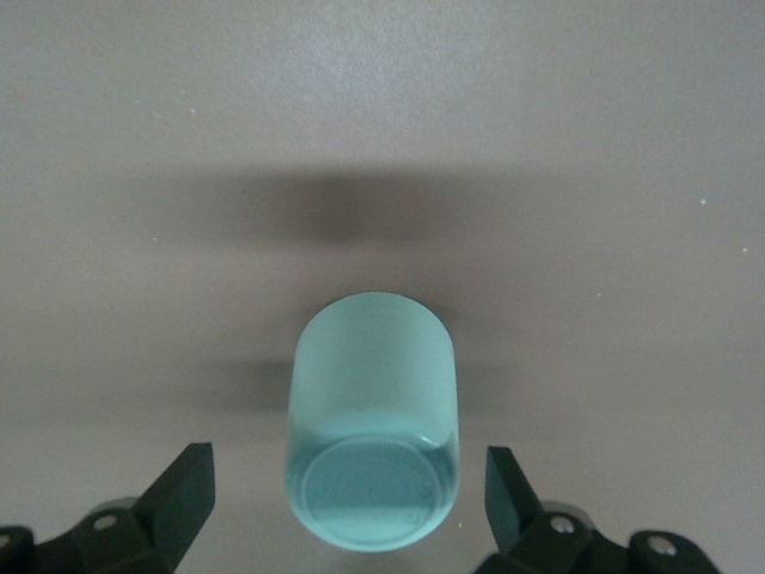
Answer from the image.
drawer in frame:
false
